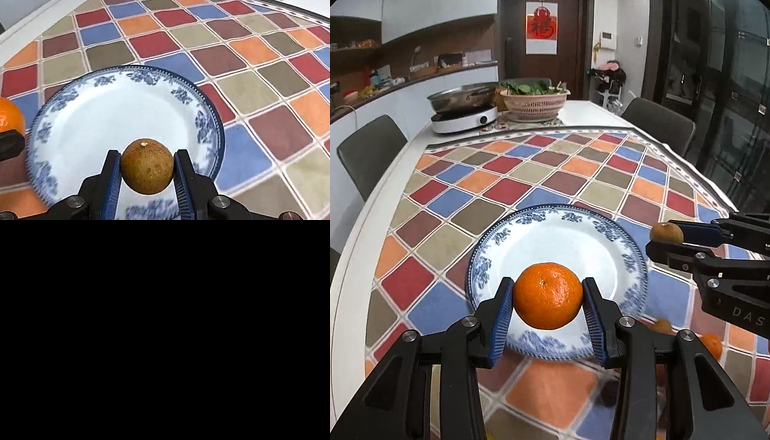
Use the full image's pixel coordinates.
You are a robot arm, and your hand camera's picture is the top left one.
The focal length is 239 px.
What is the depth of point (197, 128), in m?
0.26
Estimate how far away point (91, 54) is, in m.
0.38
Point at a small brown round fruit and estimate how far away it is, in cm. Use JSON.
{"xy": [146, 165], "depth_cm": 10.2}
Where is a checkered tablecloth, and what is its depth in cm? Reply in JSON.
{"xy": [278, 74], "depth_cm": 32.3}
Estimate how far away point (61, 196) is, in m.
0.20
